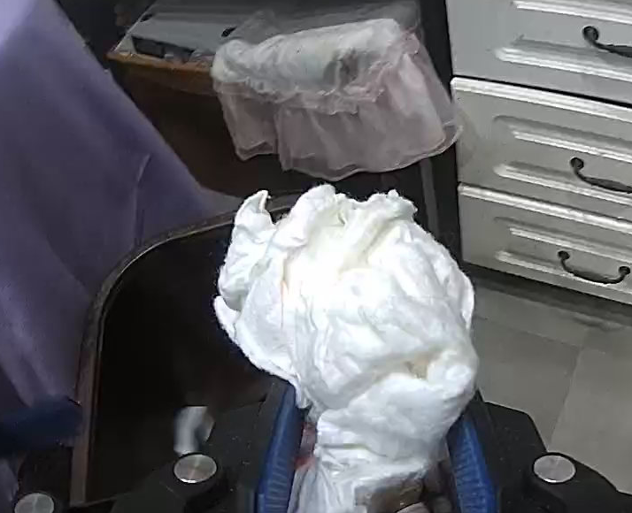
Q: Tell me the distance from the viewpoint to the point at [565, 392].
A: 0.759 meters
Q: what is distance of the point at [359, 425] to the camera
A: 0.093 meters
Q: Is the point at [34, 92] farther from the camera than the point at [448, 217], or is it the other way around?
A: the point at [448, 217]
Q: Are the camera and the point at [431, 166] separated by more than 0.5 meters? (Y/N)
A: Y
